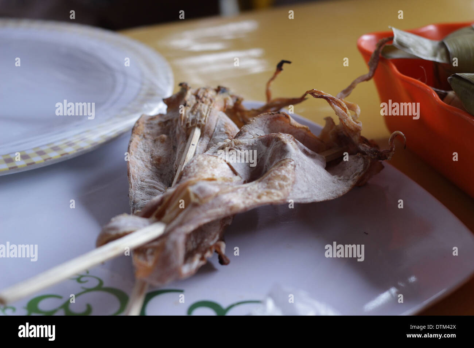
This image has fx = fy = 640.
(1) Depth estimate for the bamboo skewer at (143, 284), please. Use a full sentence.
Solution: Looking through the camera, the bamboo skewer at (143, 284) is about 356mm away.
